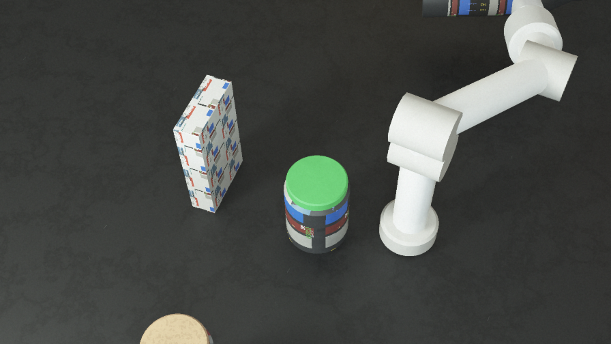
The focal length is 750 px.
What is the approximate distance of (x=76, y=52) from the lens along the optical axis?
4.212 feet

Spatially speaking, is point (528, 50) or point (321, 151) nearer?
point (528, 50)

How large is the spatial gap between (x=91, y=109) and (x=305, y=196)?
0.45 metres

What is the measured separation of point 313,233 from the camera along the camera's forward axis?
3.263 feet

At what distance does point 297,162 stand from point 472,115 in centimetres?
24.2

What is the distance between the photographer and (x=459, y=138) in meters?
1.16

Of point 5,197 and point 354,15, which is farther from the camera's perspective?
point 354,15

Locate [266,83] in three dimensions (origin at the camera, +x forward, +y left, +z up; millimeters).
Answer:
(1235, 65, 146)

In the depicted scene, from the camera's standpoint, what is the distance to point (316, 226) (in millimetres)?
980

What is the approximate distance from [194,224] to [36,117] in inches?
13.45

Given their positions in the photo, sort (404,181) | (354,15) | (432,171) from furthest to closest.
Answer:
(354,15) → (404,181) → (432,171)

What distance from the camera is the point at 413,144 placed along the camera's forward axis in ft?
2.77

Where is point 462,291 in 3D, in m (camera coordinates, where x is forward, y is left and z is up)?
(1.008, -0.213, -0.162)

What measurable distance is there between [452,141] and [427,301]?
249mm

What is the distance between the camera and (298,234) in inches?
39.89

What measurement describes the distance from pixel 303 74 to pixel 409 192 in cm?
38.0

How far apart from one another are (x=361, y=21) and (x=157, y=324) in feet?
2.32

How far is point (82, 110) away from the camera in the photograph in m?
1.21

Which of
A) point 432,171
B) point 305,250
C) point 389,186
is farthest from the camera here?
point 389,186

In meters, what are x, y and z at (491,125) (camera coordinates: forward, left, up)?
(1.175, -0.293, 0.073)

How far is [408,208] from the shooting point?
0.97 metres

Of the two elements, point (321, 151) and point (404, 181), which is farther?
point (321, 151)

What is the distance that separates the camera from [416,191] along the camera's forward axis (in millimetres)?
938
